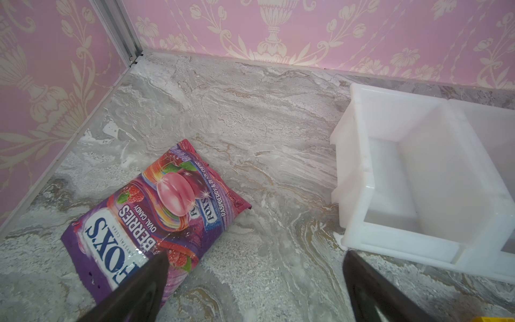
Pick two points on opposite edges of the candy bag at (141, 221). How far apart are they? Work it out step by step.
Physical span ≈ 11.6 cm
Opposite edges: (114, 193), (190, 271)
Span in the image = sqrt((190 - 114)^2 + (271 - 193)^2) = 109 px
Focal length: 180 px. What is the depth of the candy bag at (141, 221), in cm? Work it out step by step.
Depth = focal length * physical span / span in the image = 180 * 11.6 / 109 = 19.2 cm
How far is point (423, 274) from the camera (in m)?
0.198
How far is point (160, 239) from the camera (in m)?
0.175
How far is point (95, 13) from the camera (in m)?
0.341
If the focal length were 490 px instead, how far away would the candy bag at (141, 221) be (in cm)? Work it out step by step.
Depth = focal length * physical span / span in the image = 490 * 11.6 / 109 = 52.1 cm
